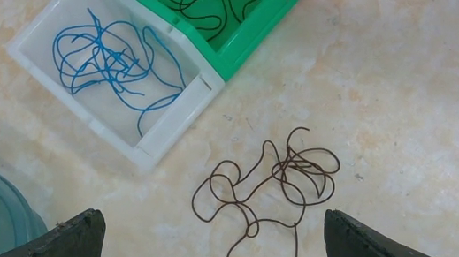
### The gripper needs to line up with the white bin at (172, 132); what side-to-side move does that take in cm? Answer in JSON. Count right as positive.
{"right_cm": -4.0}

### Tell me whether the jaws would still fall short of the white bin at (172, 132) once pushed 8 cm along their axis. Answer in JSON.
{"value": true}

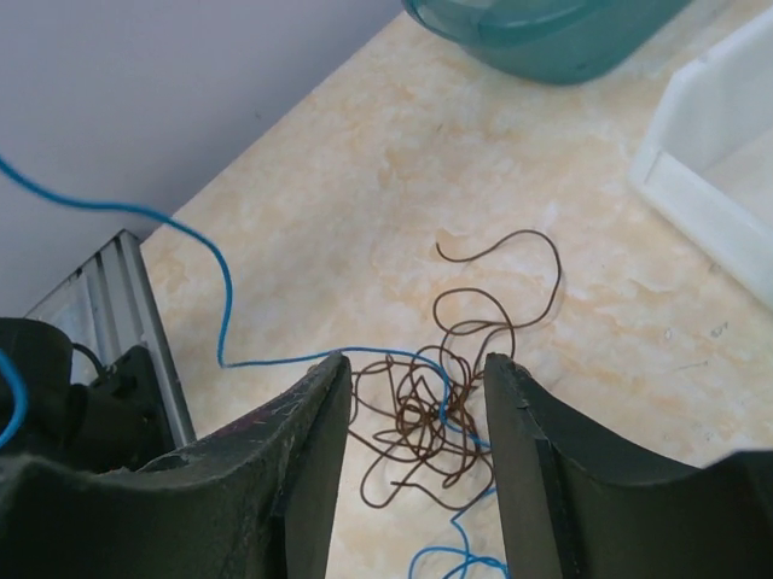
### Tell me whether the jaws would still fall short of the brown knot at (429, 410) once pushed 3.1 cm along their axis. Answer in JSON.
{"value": true}

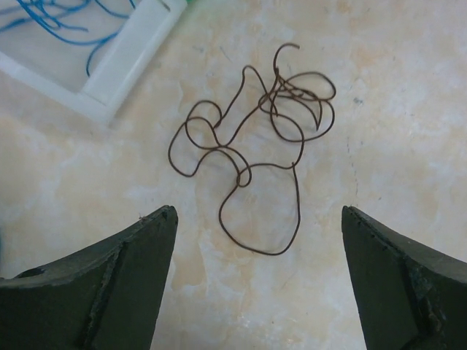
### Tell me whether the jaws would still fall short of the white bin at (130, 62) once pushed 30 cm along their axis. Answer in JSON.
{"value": false}

